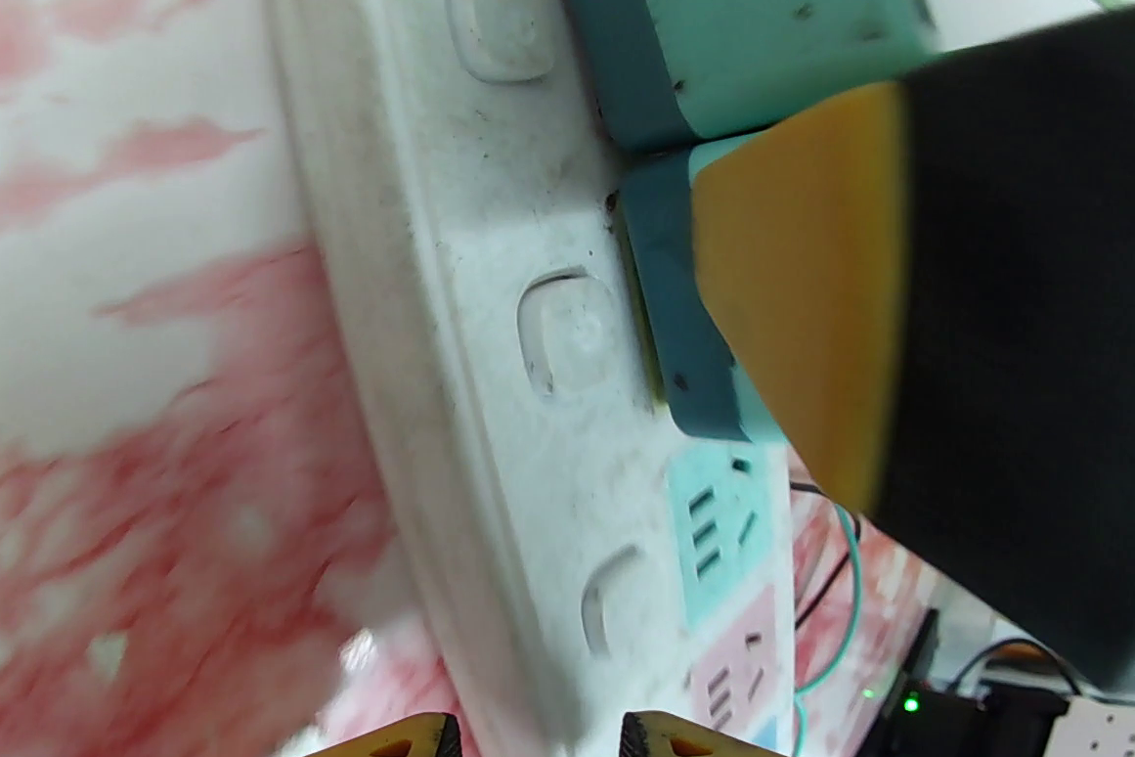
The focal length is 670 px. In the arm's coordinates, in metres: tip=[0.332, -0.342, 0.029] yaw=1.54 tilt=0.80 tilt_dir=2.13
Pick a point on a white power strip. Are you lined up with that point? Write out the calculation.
White power strip: pixel (549, 498)
Going straight down, the gripper lands at: (502, 717)
Error right in the picture ~ 0.002 m
Error up in the picture ~ 0.035 m
Picture right, in the arm's axes = (cos(yaw), sin(yaw)) = (cos(1.54), sin(1.54)) = (0.031, 1.000)
Picture up, in the arm's axes = (-sin(yaw), cos(yaw)) = (-1.000, 0.031)
Move = error right * picture right + error up * picture up = 0.002 * (0.031, 1.000) + 0.035 * (-1.000, 0.031) = (-0.035, 0.003) m
Goal = tip + move = (0.332, -0.342) + (-0.035, 0.003) = (0.297, -0.339) m
Distance to move = sqrt((-0.035)**2 + 0.003**2) = 0.035 m
Lined up (within 0.02 m)? 0.035 >= 0.02, so no
